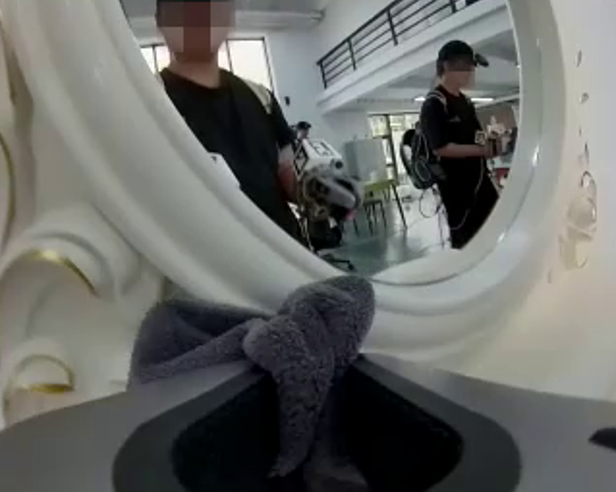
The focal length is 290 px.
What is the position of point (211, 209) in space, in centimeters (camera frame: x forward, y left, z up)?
(11.4, 3.9, 1.4)

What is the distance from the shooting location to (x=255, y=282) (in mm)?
128

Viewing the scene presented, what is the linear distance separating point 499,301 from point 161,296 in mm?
255

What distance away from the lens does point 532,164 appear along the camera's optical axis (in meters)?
0.277

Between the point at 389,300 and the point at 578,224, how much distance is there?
1.077 ft

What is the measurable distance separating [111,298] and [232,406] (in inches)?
3.01

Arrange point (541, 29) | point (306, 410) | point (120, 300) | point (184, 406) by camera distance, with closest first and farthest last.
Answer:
point (184, 406)
point (306, 410)
point (120, 300)
point (541, 29)

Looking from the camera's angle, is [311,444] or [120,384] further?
[120,384]

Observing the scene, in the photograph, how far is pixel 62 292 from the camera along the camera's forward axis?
3.99 inches

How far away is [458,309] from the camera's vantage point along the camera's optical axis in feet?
0.656

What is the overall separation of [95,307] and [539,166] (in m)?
0.403

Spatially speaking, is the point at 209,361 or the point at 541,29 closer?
the point at 209,361

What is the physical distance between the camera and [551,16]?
0.230 meters

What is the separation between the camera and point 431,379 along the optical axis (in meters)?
0.078

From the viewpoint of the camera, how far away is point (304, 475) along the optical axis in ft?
0.315

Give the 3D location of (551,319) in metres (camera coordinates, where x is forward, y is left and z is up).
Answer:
(0.282, -0.284, -0.092)

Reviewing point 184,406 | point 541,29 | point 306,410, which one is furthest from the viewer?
point 541,29

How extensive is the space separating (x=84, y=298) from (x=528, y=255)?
33.6 centimetres

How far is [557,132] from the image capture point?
257 millimetres

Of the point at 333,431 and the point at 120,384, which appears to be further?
the point at 120,384

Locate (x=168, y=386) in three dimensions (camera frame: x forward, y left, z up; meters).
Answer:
(0.075, 0.039, -0.041)

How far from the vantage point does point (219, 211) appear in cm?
11.5

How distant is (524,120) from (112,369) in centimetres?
45.0
